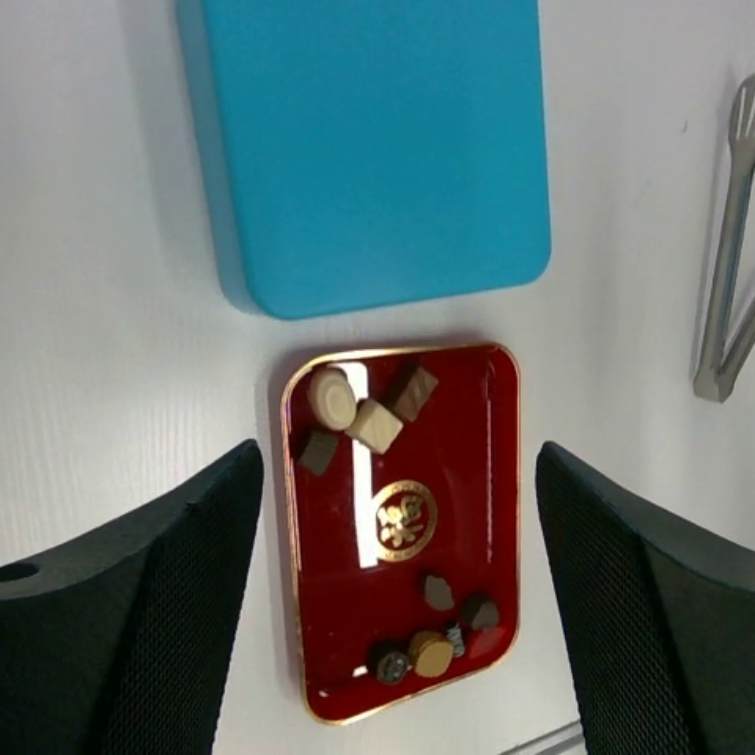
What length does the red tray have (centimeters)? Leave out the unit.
23.5
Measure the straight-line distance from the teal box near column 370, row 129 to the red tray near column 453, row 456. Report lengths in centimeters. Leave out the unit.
22.2
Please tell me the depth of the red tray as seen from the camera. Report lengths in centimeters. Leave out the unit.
42.9
